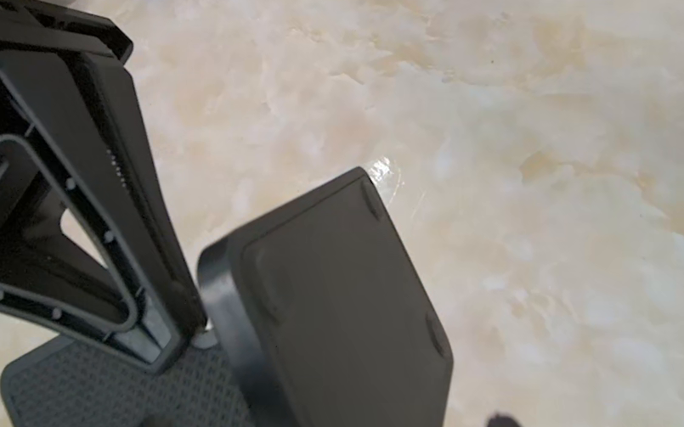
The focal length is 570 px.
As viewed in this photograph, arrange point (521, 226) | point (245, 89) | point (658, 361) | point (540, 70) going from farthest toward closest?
point (245, 89)
point (540, 70)
point (521, 226)
point (658, 361)

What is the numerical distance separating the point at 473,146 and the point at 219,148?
17.9 cm

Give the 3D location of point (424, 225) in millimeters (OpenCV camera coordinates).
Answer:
(47, 4, 336)

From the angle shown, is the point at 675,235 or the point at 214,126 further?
the point at 214,126

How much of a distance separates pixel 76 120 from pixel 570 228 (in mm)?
255

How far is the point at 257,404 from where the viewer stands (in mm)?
96

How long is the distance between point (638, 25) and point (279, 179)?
0.24 metres

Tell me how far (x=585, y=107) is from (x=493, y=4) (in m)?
0.09

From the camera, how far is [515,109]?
13.29 inches

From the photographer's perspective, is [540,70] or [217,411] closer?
[217,411]

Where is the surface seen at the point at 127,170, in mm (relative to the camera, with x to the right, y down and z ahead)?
(-57, -11, 149)

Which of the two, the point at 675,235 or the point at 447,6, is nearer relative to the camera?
the point at 675,235

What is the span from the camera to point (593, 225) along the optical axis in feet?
1.00

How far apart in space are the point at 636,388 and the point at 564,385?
0.103ft

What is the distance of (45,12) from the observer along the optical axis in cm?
15.5

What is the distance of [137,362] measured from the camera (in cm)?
14.4

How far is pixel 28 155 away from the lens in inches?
5.24

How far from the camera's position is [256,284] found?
0.10 metres

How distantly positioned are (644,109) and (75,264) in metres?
0.29

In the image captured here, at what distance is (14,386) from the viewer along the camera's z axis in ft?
0.51

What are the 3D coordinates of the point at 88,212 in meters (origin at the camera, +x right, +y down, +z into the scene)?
(-0.060, -0.001, 0.135)

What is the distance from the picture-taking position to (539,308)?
0.30m

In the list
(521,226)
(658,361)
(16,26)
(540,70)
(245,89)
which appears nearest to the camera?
(16,26)
